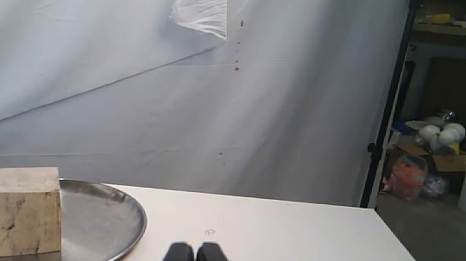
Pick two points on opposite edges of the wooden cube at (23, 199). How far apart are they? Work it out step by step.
Real size ≈ 10.7 cm
Opposite edges: (23, 168), (23, 254)
Apparent size = 254 - 168 = 86 px
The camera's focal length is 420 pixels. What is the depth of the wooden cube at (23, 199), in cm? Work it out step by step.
Distance from the camera = focal length * real size / apparent size = 420 * 10.7 / 86 = 52.3 cm
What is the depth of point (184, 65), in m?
1.169
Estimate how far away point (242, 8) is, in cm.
112.2
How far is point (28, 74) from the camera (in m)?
1.157
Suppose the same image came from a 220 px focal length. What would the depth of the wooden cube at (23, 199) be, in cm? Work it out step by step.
Distance from the camera = focal length * real size / apparent size = 220 * 10.7 / 86 = 27.4 cm
